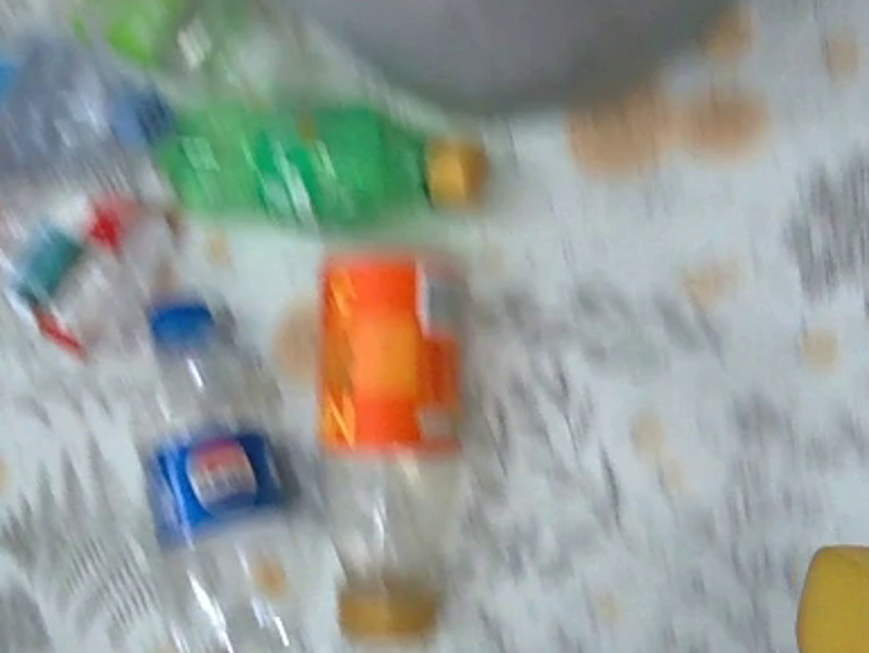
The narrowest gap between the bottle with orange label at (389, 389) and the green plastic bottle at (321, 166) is 0.025 metres.
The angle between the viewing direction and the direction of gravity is 25 deg.
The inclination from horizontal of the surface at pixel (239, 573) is 0 deg.
